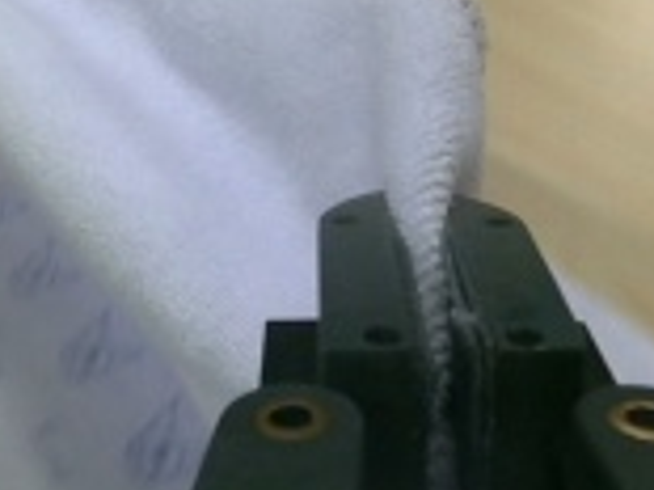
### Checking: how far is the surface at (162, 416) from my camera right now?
28.9 centimetres

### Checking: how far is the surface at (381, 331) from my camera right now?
8.1 centimetres

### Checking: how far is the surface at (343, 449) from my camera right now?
6.6 centimetres

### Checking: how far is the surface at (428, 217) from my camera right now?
10.8 centimetres

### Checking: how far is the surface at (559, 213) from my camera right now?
32.6 centimetres

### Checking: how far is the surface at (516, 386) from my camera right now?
7.7 centimetres

